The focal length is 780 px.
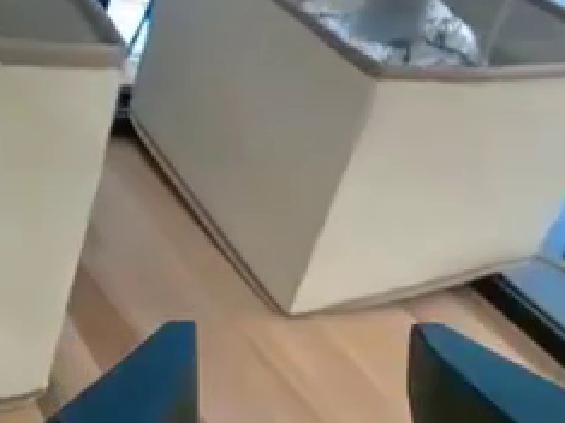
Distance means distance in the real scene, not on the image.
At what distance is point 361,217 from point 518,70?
140mm

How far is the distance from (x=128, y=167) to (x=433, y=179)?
0.938 feet

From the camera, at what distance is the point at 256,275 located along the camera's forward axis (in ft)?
1.963

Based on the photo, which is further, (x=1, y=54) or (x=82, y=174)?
(x=82, y=174)

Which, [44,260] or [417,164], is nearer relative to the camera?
[44,260]

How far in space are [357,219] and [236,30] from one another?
17.0 cm

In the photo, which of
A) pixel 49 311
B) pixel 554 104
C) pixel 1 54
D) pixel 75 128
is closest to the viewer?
pixel 1 54

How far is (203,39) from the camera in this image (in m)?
0.625

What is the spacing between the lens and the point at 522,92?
544 mm

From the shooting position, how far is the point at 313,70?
0.511m

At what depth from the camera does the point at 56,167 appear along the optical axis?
1.103 ft

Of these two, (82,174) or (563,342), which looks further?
(563,342)

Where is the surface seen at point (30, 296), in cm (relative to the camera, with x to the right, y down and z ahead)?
(-12.3, 4.1, 37.4)

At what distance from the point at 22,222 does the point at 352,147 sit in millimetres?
223

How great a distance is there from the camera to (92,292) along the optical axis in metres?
0.529

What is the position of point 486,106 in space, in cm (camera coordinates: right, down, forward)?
(13.6, -7.0, 53.1)

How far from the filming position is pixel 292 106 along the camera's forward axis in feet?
1.760

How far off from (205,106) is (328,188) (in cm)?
16.2

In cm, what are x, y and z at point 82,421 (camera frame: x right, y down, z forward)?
(-1.9, 2.0, 7.3)

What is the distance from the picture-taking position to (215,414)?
46.4cm

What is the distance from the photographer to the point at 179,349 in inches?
3.69

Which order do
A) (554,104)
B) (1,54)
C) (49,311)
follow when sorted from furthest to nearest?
(554,104), (49,311), (1,54)
